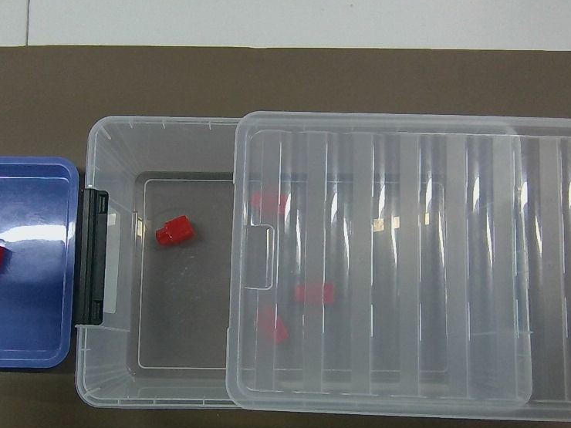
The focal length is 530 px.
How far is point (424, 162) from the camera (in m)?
0.70
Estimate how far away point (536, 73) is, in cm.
89.1
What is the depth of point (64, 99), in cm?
89.2
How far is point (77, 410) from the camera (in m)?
0.83
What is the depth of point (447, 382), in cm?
66.6
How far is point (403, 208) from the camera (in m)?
0.69
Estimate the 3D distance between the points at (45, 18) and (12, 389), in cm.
62.7
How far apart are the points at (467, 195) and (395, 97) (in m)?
0.28
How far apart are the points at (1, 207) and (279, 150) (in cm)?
47.9
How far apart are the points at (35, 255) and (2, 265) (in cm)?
5.6
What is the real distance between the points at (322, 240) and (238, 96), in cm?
34.4
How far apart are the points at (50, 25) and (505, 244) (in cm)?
80.7
